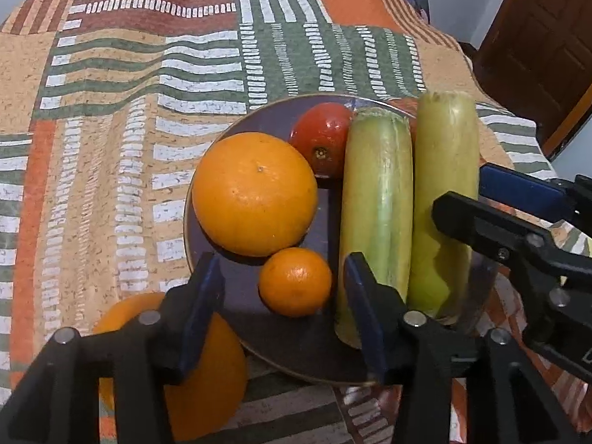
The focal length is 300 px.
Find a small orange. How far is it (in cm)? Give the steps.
Position in the image: (295, 282)
Edges: (258, 277), (332, 287)
Size in pixels = √((332 − 258)² + (287 − 277)²) = 75 px
Actual size ≈ 3.4 cm
Depth = focal length × actual size ÷ size in pixels = 300 × 3.4 ÷ 75 = 13.6 cm
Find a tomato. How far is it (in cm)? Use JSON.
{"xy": [323, 139], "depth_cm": 16.7}
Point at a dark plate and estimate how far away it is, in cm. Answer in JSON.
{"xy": [204, 239], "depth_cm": 15.4}
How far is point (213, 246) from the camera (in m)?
0.15
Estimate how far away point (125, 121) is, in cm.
19.7
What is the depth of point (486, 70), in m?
1.64
